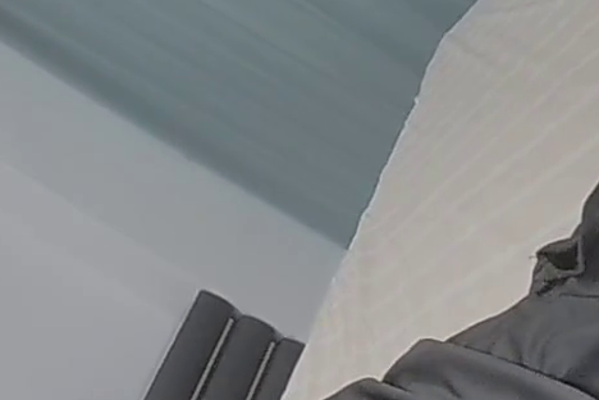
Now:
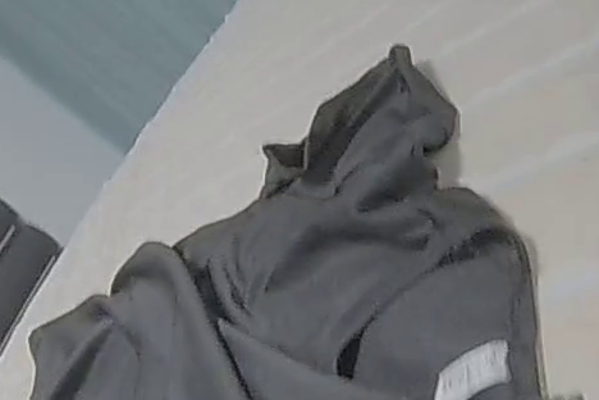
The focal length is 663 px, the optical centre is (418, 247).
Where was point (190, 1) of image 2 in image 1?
[369, 85]
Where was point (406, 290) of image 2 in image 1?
out of view
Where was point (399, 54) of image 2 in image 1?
out of view
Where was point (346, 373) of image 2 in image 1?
out of view
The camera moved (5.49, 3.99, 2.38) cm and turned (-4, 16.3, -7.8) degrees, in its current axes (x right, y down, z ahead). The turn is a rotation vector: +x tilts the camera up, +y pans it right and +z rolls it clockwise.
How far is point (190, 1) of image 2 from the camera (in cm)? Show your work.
Match in image 1: (369, 85)
Lens distortion: too large to triangulate
Depth by eye ≈ 200.8 cm
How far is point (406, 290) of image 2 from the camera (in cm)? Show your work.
Match in image 1: out of view, so can't triangulate
Depth by eye ≈ 29.7 cm
